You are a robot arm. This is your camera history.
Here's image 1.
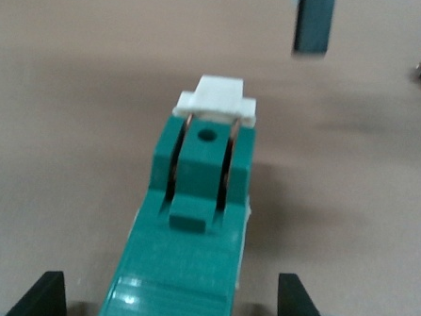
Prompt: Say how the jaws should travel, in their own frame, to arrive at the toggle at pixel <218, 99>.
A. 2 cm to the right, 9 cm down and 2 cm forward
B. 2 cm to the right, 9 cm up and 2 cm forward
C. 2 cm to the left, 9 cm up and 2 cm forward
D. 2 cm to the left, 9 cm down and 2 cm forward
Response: B

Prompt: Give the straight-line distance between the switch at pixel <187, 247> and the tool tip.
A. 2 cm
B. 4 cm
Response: B

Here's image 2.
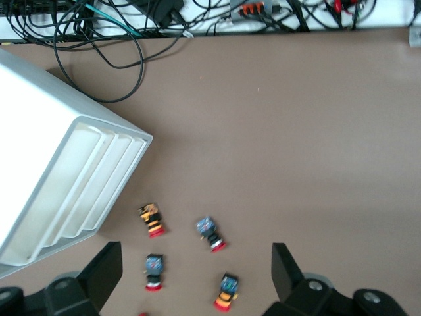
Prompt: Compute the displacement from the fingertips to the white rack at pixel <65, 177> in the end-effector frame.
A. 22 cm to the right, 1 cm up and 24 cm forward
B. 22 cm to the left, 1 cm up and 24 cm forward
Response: B

